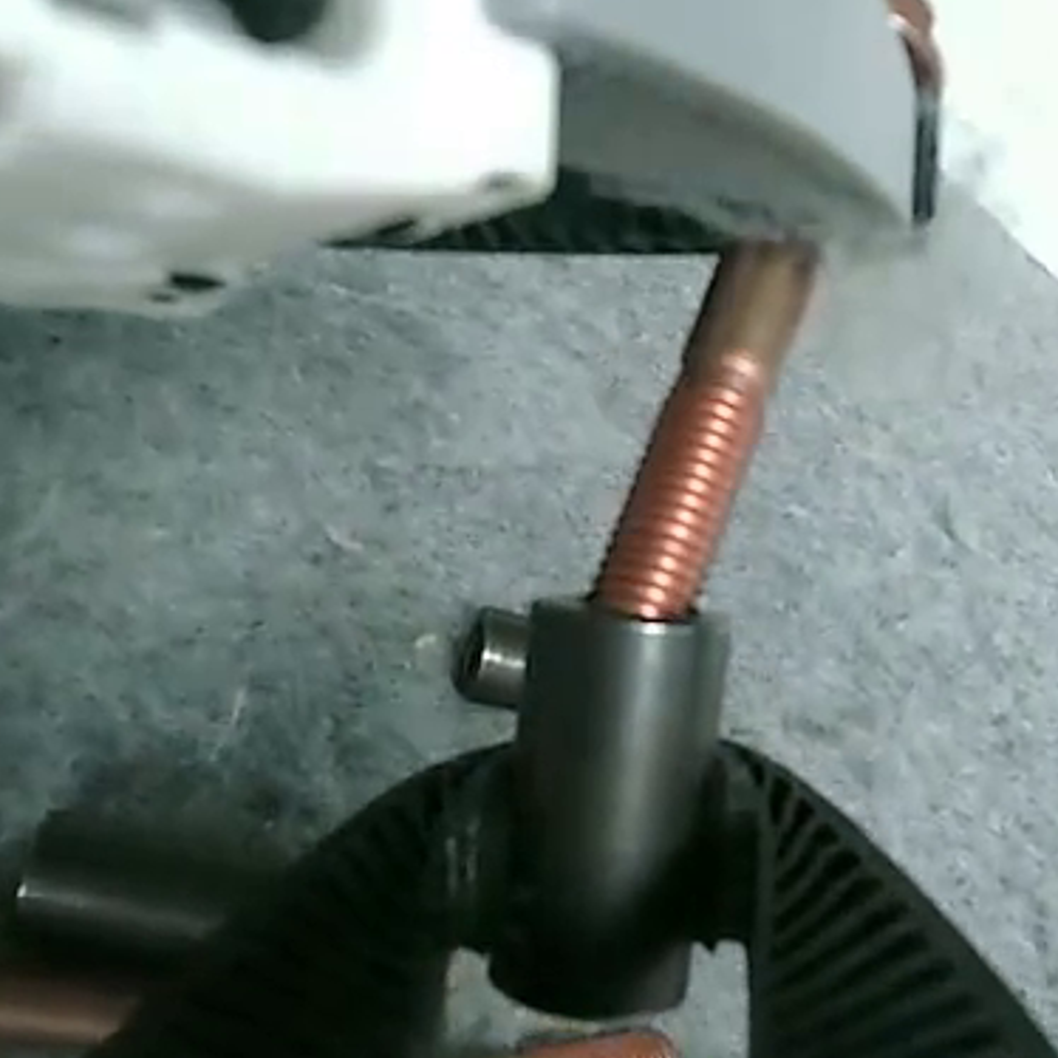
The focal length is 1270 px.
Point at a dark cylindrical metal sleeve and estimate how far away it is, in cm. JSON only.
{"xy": [623, 691], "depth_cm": 10.6}
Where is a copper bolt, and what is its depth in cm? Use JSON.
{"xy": [711, 420], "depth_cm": 12.2}
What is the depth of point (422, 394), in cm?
26.7
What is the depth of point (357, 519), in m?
0.239
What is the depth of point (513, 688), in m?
0.223
